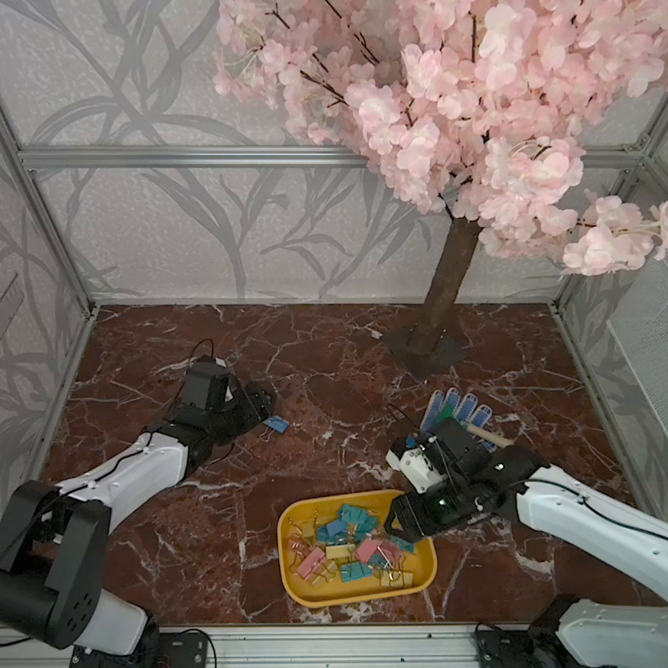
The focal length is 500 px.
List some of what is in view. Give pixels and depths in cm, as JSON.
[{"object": "grey metal tree base plate", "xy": [424, 343], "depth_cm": 109.7}, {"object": "artificial pink cherry blossom tree", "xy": [456, 77], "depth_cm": 48.1}]
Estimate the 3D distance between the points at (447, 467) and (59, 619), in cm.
47.1
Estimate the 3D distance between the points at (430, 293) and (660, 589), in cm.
62.9
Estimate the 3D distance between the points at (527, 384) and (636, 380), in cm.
26.1
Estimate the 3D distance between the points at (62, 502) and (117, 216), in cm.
75.9
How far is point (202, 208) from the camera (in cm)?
107.8
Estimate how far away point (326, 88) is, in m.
0.582
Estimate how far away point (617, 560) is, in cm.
49.2
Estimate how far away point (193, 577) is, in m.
0.832
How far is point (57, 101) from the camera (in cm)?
90.0
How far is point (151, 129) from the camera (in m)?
0.943
